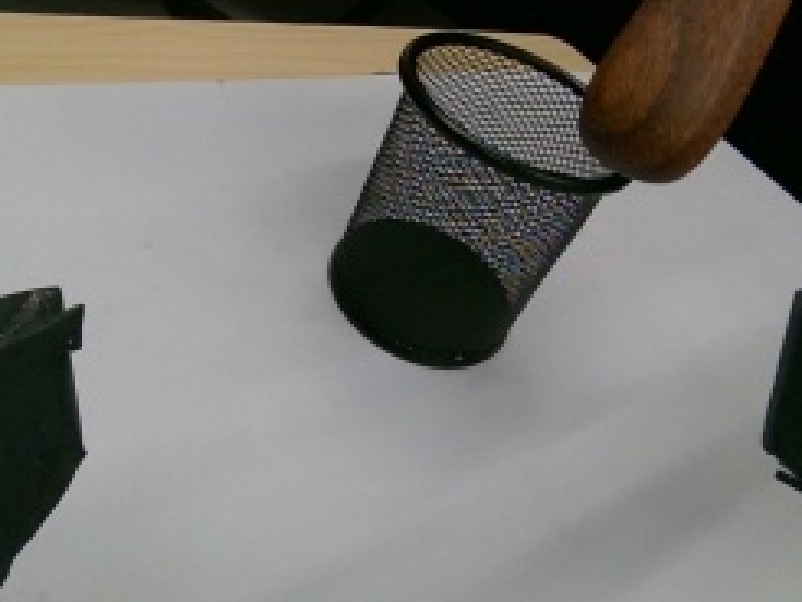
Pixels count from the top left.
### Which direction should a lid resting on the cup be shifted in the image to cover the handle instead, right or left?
right

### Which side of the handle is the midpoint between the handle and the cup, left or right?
left

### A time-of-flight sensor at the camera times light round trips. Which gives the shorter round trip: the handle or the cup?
the handle

